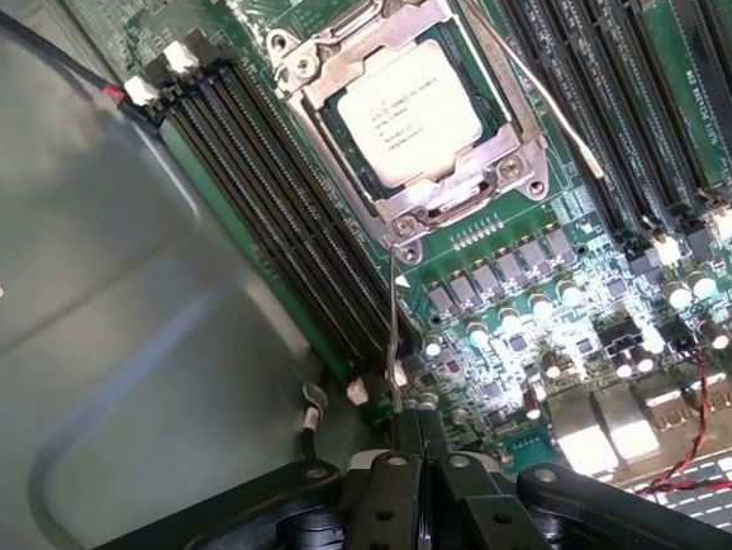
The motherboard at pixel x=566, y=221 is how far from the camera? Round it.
The camera sees the motherboard at pixel x=566, y=221 at a depth of 20 cm.
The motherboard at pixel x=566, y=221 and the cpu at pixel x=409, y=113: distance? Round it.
The vector from the motherboard at pixel x=566, y=221 to the cpu at pixel x=409, y=113 has a length of 7 cm.
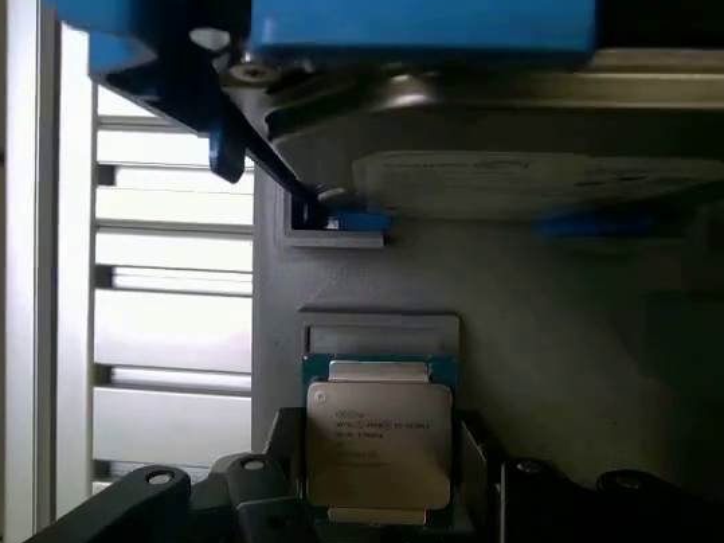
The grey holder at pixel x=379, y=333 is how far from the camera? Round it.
The camera sees the grey holder at pixel x=379, y=333 at a depth of 18 cm.
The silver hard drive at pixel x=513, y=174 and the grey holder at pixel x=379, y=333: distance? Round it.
The vector from the silver hard drive at pixel x=513, y=174 to the grey holder at pixel x=379, y=333 has a length of 10 cm.
